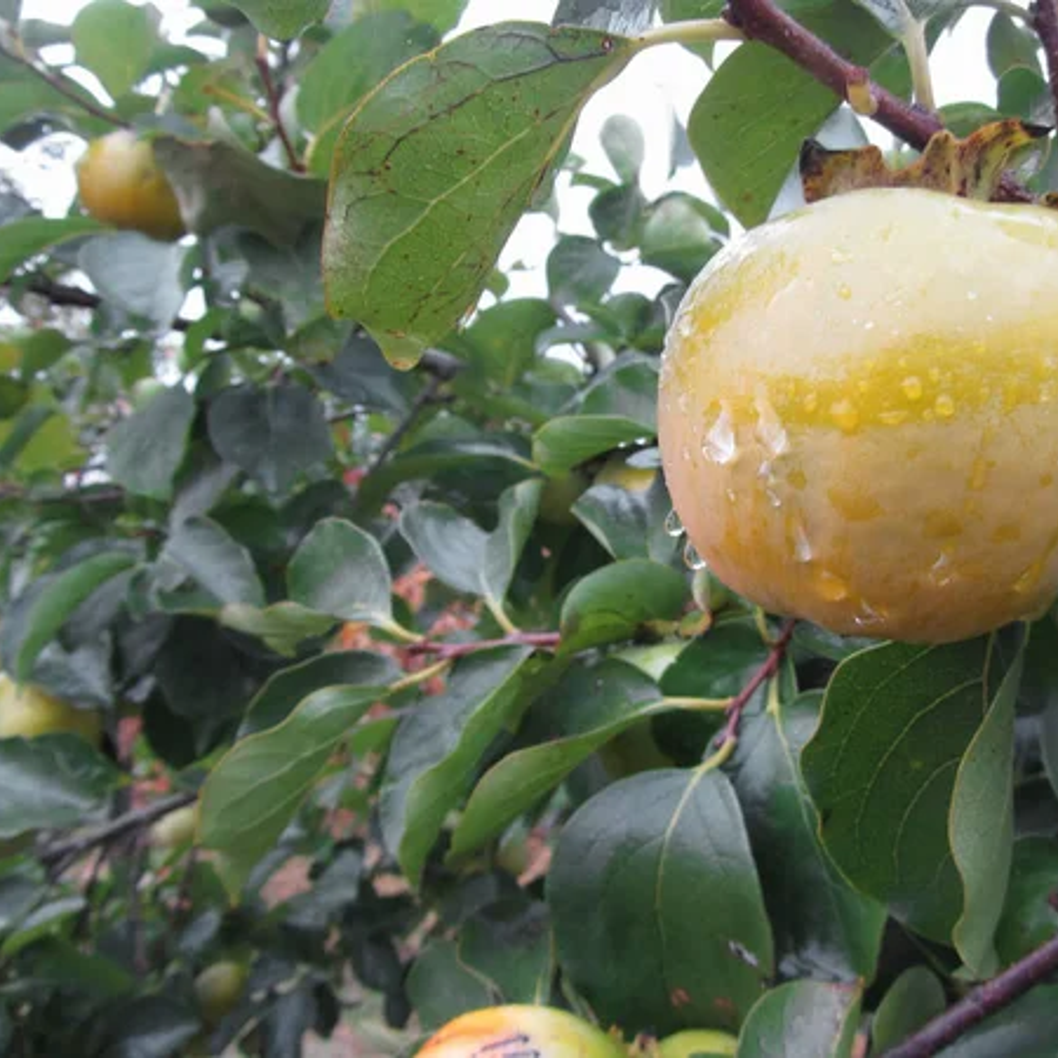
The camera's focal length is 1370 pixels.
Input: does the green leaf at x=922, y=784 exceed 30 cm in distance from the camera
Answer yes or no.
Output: no
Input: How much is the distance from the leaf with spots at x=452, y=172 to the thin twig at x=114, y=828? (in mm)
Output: Somewhere around 398 mm.
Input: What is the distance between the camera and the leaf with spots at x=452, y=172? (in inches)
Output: The camera is 7.8 in from the leaf with spots at x=452, y=172.
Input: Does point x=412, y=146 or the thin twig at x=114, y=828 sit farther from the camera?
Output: The thin twig at x=114, y=828 is farther.
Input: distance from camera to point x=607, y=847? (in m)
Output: Somewhere near 0.287 m.
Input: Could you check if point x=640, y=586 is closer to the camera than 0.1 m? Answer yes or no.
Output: no
